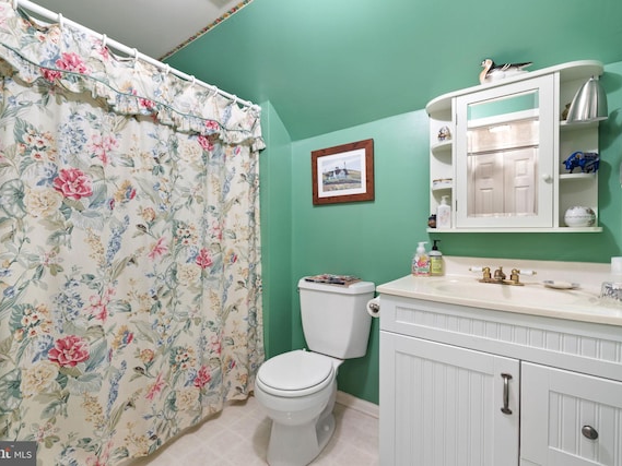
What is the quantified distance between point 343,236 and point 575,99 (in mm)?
1232

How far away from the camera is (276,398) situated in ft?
4.17

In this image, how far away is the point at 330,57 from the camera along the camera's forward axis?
1.54m

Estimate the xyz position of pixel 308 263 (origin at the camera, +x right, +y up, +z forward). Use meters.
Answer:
(-0.02, -0.22, 2.04)

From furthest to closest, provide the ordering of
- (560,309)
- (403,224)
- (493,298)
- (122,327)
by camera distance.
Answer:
(403,224)
(122,327)
(493,298)
(560,309)

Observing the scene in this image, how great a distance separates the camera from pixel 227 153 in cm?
178

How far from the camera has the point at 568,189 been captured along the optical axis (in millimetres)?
1231

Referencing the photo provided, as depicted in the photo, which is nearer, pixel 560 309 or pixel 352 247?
pixel 560 309

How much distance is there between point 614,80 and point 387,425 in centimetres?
165

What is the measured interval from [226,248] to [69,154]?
0.87 m

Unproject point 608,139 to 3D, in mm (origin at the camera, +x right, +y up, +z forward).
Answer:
(1187, 375, 1166)

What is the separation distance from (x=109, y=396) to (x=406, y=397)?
4.16ft

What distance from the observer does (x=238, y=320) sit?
1.83 meters

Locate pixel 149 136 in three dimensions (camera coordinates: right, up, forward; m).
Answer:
(-0.78, 0.46, 1.41)

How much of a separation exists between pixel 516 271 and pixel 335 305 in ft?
2.92

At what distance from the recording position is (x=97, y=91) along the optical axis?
3.94 feet

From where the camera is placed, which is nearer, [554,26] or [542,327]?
[542,327]

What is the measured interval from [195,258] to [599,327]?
5.42 ft

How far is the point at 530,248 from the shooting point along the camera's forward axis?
4.35 feet

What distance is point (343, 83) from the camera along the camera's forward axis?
1.64 meters

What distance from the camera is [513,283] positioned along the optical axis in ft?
4.28

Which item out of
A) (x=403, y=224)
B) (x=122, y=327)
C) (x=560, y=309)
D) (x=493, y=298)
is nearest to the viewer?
(x=560, y=309)
